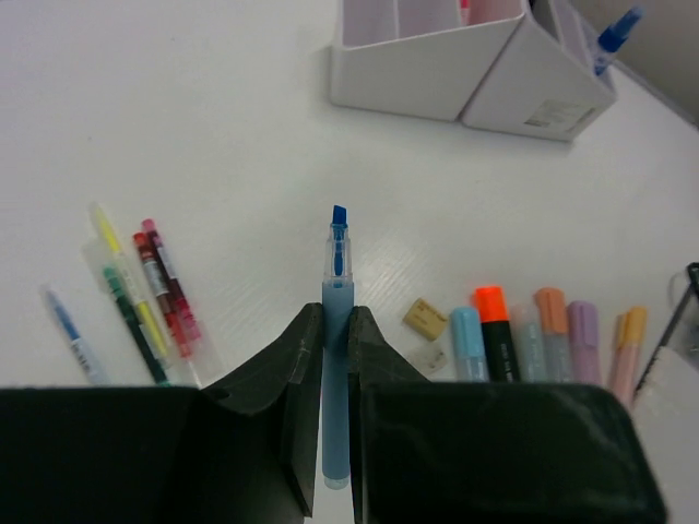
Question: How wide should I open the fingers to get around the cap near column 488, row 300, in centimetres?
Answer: 2.5

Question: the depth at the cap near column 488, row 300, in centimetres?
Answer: 37.4

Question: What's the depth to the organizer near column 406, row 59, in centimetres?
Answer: 38.6

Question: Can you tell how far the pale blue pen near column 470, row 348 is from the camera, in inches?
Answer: 13.9

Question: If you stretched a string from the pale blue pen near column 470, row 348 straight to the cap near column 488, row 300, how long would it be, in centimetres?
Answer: 4.9

